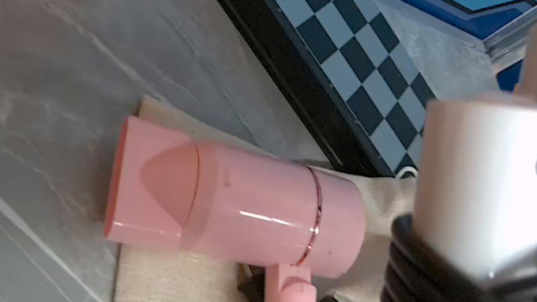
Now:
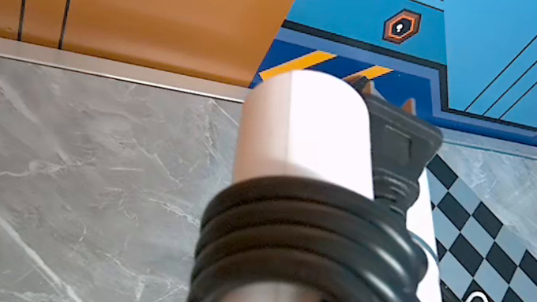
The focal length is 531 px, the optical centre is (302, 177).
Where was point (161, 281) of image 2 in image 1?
[37, 104]
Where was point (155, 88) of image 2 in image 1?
out of view
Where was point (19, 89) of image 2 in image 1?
out of view
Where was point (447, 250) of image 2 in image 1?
[383, 118]
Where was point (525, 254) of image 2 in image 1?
hidden
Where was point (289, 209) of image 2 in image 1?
moved
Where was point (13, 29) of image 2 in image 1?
out of view
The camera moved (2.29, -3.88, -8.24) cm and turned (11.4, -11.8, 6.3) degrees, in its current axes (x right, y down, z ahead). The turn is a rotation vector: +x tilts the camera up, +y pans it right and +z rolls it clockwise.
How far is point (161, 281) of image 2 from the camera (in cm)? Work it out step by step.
Match in image 1: (37, 104)
Lens distortion: small, but non-square pixels can throw off triangulation
Depth ≈ 41.7 cm
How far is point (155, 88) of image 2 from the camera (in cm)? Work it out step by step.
Match in image 1: out of view, so can't triangulate
Depth ≈ 52.3 cm
